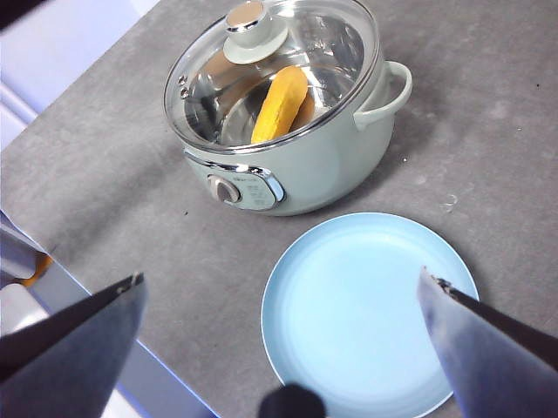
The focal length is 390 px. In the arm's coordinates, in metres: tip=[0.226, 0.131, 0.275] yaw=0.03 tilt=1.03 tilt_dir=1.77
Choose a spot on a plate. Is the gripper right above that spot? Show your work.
Plate: pixel (345, 334)
Where the gripper would land: (364, 415)
Error right in the picture ≈ -0.010 m
Error up in the picture ≈ 0.067 m
Picture right, in the arm's axes = (cos(yaw), sin(yaw)) = (cos(0.03), sin(0.03)) = (1.000, 0.030)
Picture up, in the arm's axes = (-sin(yaw), cos(yaw)) = (-0.030, 1.000)
Move = error right * picture right + error up * picture up = -0.010 * (1.000, 0.030) + 0.067 * (-0.030, 1.000) = (-0.012, 0.067) m
New position = tip + move = (0.226, 0.131) + (-0.012, 0.067) = (0.214, 0.198) m
Length of the move = sqrt((-0.012)^2 + 0.067^2) = 0.068 m
Lined up (within 0.02 m)? 0.068 >= 0.02, so no
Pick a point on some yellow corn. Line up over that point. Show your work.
Yellow corn: pixel (285, 96)
Where the gripper would land: (364, 415)
Error right in the picture ≈ -0.046 m
Error up in the picture ≈ 0.322 m
Picture right, in the arm's axes = (cos(yaw), sin(yaw)) = (cos(0.03), sin(0.03)) = (1.000, 0.030)
Picture up, in the arm's axes = (-sin(yaw), cos(yaw)) = (-0.030, 1.000)
Move = error right * picture right + error up * picture up = -0.046 * (1.000, 0.030) + 0.322 * (-0.030, 1.000) = (-0.056, 0.321) m
New position = tip + move = (0.226, 0.131) + (-0.056, 0.321) = (0.170, 0.452) m
Length of the move = sqrt((-0.056)^2 + 0.321^2) = 0.326 m
Lined up to begin with (within 0.02 m)? 0.326 >= 0.02, so no
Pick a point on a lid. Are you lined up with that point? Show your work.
Lid: pixel (214, 95)
Where the gripper would land: (364, 415)
Error right in the picture ≈ -0.136 m
Error up in the picture ≈ 0.341 m
Picture right, in the arm's axes = (cos(yaw), sin(yaw)) = (cos(0.03), sin(0.03)) = (1.000, 0.030)
Picture up, in the arm's axes = (-sin(yaw), cos(yaw)) = (-0.030, 1.000)
Move = error right * picture right + error up * picture up = -0.136 * (1.000, 0.030) + 0.341 * (-0.030, 1.000) = (-0.146, 0.337) m
New position = tip + move = (0.226, 0.131) + (-0.146, 0.337) = (0.080, 0.468) m
Length of the move = sqrt((-0.146)^2 + 0.337^2) = 0.367 m
Lined up (within 0.02 m)? 0.367 >= 0.02, so no
